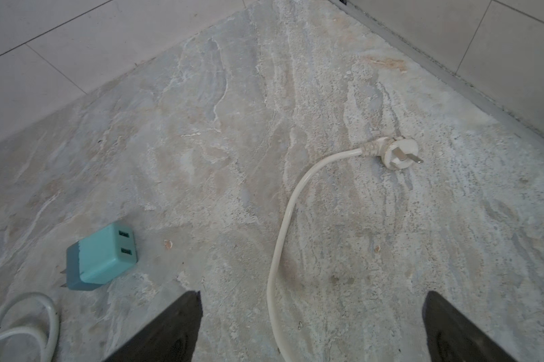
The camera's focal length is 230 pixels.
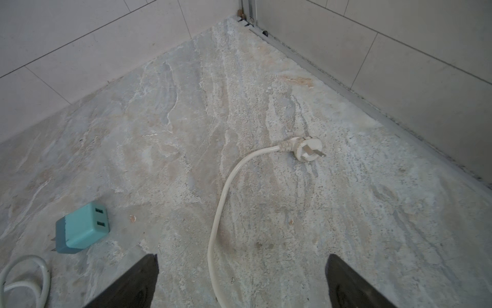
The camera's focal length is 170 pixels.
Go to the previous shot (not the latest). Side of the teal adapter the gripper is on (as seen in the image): right
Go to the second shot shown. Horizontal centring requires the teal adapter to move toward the right.
